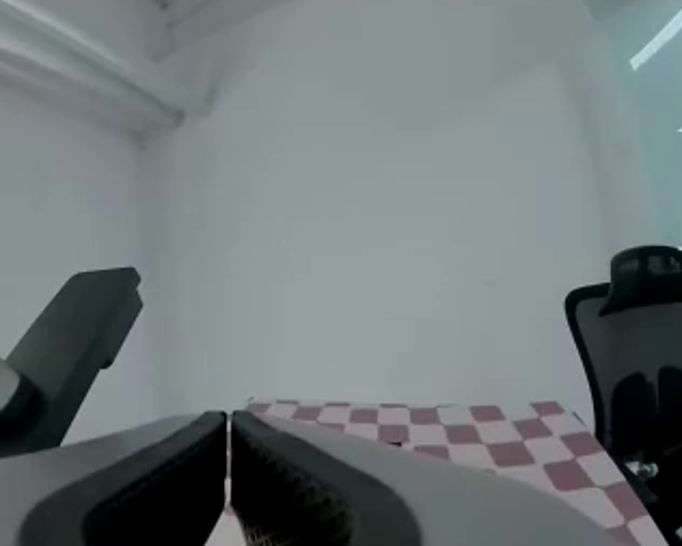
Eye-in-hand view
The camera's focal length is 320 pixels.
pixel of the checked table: (x=462, y=430)
